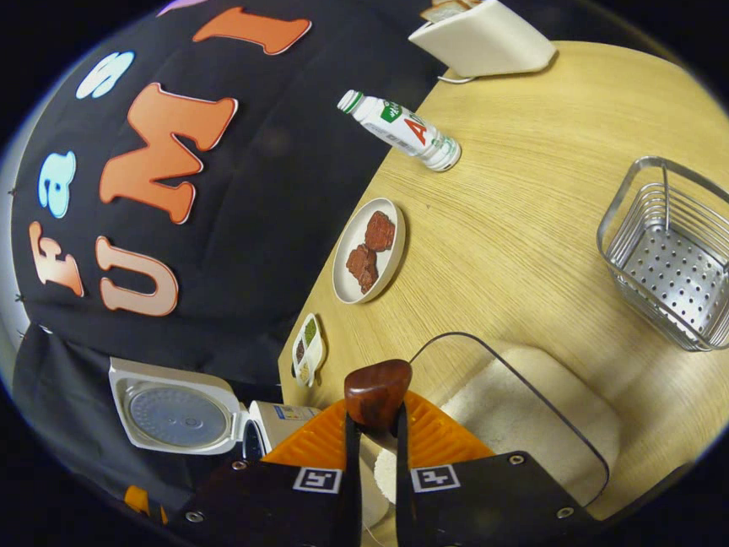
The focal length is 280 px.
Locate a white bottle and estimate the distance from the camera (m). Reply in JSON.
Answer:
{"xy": [405, 131], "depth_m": 0.307}

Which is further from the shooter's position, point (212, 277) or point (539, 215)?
point (212, 277)

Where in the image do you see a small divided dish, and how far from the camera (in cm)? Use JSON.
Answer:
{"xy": [308, 349], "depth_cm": 59.3}

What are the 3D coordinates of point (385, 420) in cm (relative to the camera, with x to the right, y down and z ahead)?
(0.9, 7.6, 10.6)

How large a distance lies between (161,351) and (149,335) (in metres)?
0.103

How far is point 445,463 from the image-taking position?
71 mm

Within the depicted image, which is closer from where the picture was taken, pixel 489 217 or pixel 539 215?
pixel 539 215

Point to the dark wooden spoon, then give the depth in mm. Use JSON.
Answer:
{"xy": [376, 392], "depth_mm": 100}

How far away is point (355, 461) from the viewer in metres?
0.077

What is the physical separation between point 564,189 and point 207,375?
535mm

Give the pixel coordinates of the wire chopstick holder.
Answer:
[683, 253]

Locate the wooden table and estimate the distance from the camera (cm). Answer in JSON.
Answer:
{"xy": [548, 179], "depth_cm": 21.9}

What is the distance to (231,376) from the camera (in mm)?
1027

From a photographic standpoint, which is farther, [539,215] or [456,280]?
[456,280]

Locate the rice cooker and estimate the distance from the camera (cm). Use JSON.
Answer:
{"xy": [182, 406], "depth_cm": 31.9}

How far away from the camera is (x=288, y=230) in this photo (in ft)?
2.363

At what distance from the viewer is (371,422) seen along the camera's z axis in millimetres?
105

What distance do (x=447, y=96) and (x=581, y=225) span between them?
45.2 centimetres

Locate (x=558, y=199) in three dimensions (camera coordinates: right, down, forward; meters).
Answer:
(0.190, -0.084, 0.206)

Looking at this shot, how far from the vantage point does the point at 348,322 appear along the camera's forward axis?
1.635 feet

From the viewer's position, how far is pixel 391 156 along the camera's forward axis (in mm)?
564

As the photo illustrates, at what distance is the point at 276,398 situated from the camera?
1.037 m

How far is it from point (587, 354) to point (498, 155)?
285mm
